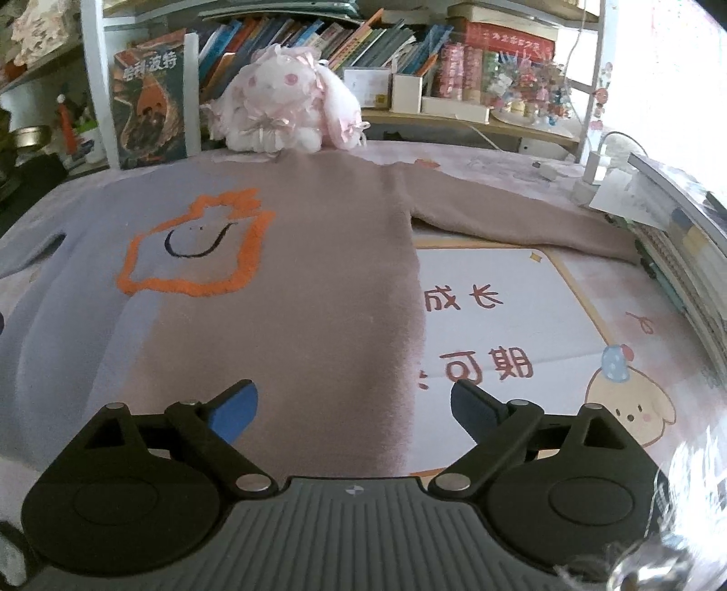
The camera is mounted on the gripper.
Q: Please compute the straight-line distance between the cartoon puppy at column 632, row 405 and the chest at column 196, row 255.
(A) 8.6 inches (B) 14.0 inches
A: B
Q: From the camera's point of view, is the chest at column 196, row 255 more than 8 inches away?
(A) Yes (B) No
A: A
Q: Which lies at a shorter distance from the camera: the cartoon puppy at column 632, row 405 or the plush rabbit at column 282, row 109?
(A) the cartoon puppy (B) the plush rabbit
A: A
Q: What's the camera's distance to point column 359, row 366?
(A) 69.3 inches (B) 15.6 inches (C) 32.9 inches (D) 7.4 inches
A: D
Q: Are the camera and point column 369, row 568 separated by more than 0.75 inches?
(A) Yes (B) No
A: A
Q: Work out how far point column 146, row 185 is from the camera's viewpoint.
(A) 14.7 inches (B) 32.0 inches
A: A
Q: Guess how far point column 533, row 48 is from the lens.
(A) 39.1 inches (B) 17.8 inches (C) 8.1 inches
A: B
